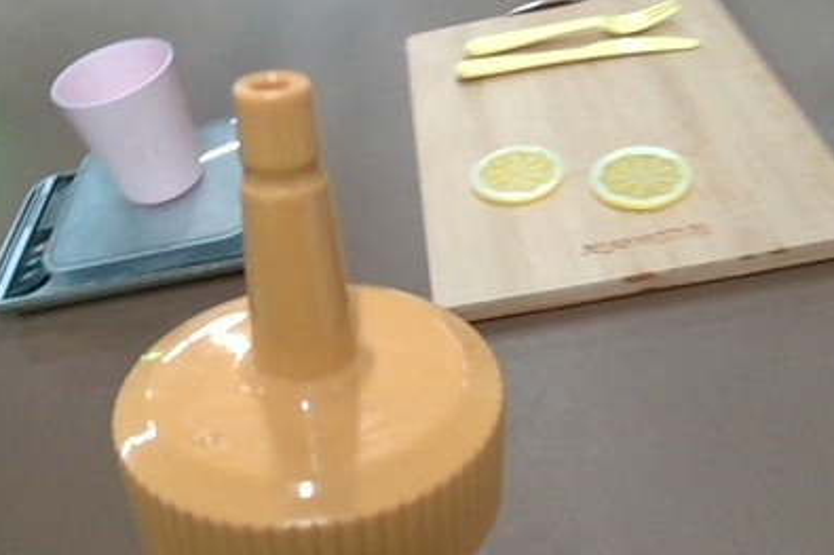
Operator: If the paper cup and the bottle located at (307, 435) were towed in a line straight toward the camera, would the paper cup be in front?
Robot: No.
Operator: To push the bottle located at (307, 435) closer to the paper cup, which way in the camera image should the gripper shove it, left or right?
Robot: Left.
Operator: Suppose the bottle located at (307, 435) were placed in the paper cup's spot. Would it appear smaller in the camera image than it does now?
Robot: Yes.
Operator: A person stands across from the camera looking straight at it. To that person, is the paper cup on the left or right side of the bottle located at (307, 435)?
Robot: Right.
